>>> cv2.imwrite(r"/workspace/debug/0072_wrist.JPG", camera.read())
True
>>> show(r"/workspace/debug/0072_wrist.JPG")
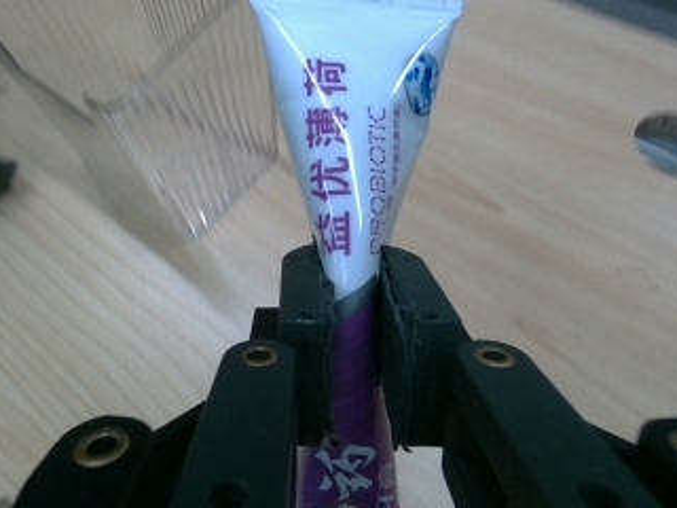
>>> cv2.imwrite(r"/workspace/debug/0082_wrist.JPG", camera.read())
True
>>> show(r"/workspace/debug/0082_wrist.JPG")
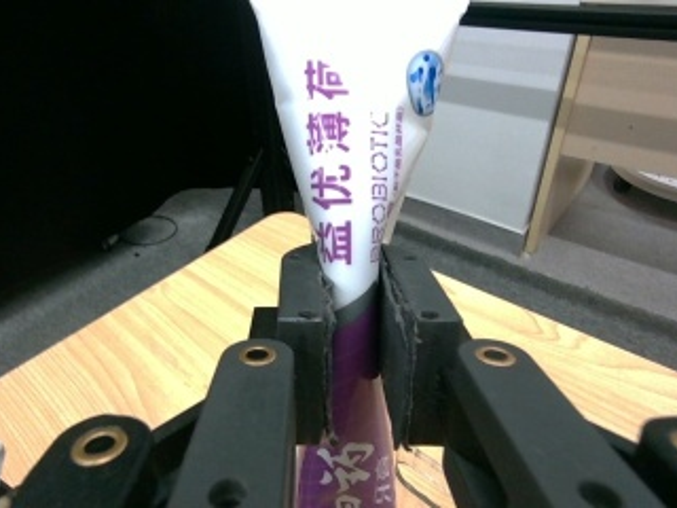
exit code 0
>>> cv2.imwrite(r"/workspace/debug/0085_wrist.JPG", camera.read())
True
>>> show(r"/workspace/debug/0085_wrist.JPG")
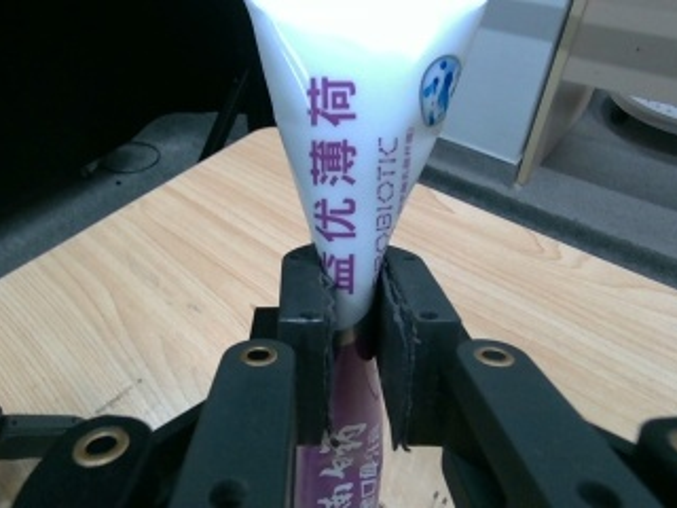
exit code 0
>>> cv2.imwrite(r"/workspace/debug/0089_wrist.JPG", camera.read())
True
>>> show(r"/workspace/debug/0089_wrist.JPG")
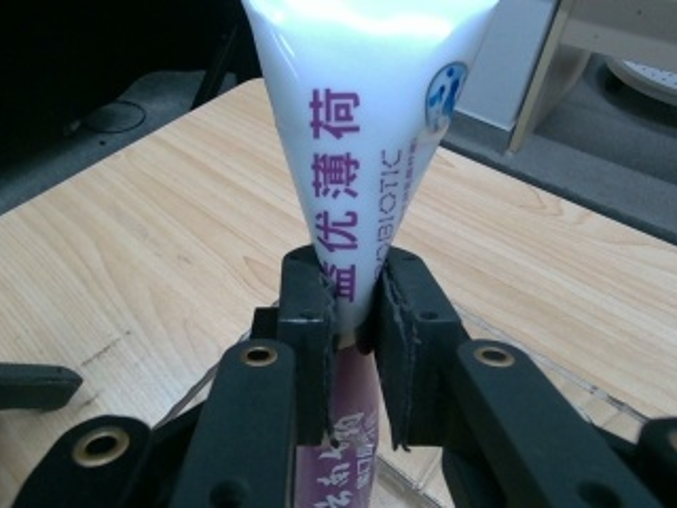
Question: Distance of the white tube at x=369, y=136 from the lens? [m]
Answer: 0.074

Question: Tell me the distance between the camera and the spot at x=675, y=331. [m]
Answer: 0.264

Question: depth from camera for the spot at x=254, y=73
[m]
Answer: 1.310

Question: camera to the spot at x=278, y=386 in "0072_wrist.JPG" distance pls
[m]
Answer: 0.063

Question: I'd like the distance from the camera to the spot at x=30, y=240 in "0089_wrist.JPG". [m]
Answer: 0.291

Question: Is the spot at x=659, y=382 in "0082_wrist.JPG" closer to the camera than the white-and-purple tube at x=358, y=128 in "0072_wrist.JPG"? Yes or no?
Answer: No

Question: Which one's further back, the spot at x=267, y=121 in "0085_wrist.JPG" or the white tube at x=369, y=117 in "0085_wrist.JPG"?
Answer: spot at x=267, y=121 in "0085_wrist.JPG"

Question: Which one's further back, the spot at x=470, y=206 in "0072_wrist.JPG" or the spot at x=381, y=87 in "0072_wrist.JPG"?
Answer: spot at x=470, y=206 in "0072_wrist.JPG"

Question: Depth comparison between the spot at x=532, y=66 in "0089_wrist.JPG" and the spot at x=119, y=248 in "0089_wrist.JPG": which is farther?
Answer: spot at x=532, y=66 in "0089_wrist.JPG"

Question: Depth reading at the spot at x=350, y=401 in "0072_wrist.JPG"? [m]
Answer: 0.093

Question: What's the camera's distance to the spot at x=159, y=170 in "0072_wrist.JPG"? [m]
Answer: 0.203

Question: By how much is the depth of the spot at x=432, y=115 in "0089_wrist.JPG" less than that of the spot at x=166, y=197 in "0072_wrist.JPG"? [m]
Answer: 0.144

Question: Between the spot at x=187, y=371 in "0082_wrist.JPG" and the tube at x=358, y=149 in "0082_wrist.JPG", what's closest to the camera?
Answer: tube at x=358, y=149 in "0082_wrist.JPG"

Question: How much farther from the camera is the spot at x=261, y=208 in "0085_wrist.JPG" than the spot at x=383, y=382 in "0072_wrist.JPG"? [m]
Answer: 0.279

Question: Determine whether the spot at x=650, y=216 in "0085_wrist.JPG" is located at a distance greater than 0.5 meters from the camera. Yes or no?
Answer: Yes

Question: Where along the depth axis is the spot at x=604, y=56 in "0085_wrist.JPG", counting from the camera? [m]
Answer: 1.089

